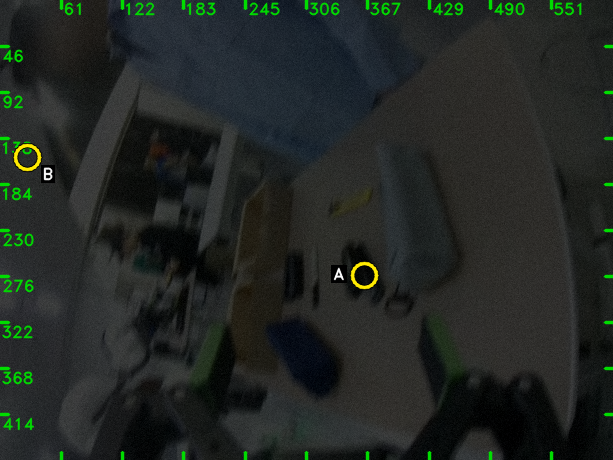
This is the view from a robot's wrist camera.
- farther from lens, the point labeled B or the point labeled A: the point labeled B
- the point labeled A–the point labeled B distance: 333.6 centimeters
